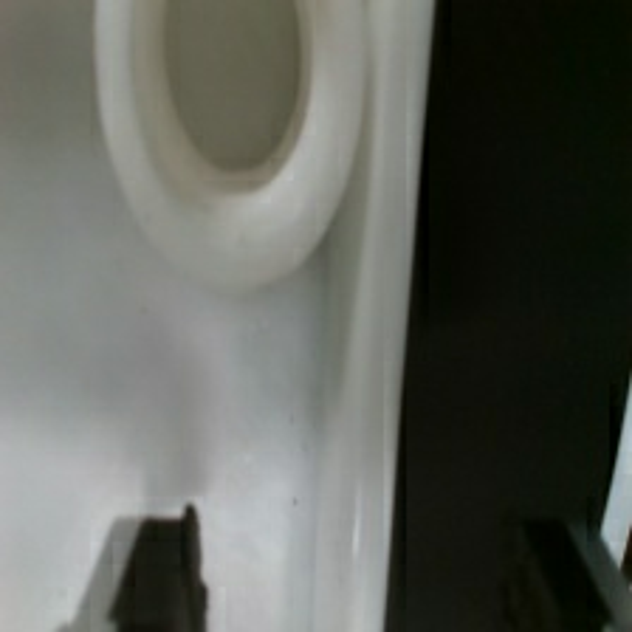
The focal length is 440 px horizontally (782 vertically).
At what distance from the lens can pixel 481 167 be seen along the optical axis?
0.332 ft

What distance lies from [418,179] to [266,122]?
34 mm

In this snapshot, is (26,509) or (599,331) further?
(599,331)

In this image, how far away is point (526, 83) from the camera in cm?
10.0

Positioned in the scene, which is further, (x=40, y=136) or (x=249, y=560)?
(x=249, y=560)

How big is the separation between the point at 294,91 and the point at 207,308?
31 millimetres

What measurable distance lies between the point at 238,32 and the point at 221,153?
13mm

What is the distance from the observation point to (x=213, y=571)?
0.106m

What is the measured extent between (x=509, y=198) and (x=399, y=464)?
0.045 meters

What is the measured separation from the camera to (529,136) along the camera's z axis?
102mm

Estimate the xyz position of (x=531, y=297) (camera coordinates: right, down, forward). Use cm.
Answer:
(5.3, -0.2, 11.2)

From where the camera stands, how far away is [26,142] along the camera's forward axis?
0.081 metres

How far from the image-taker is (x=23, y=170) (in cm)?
8.1

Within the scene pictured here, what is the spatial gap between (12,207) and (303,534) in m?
0.072

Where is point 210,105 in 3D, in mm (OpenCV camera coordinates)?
(-21, -22, 85)

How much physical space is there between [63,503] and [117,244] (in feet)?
0.114

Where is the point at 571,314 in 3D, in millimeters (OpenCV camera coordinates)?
(65, 1, 115)

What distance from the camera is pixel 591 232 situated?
0.112m

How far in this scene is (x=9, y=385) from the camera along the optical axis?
88 millimetres

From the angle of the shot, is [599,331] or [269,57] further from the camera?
[599,331]

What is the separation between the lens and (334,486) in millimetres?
109
